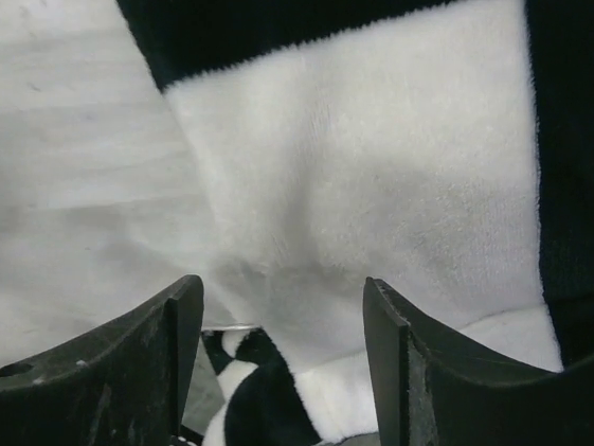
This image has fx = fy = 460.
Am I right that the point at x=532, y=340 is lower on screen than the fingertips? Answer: yes
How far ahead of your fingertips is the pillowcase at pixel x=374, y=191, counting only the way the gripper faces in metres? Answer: 0.024
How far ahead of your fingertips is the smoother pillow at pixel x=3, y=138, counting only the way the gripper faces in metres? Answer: 0.040
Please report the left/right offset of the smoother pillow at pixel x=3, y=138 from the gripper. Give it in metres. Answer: left by 0.094
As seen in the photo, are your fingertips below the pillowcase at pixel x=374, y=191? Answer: yes
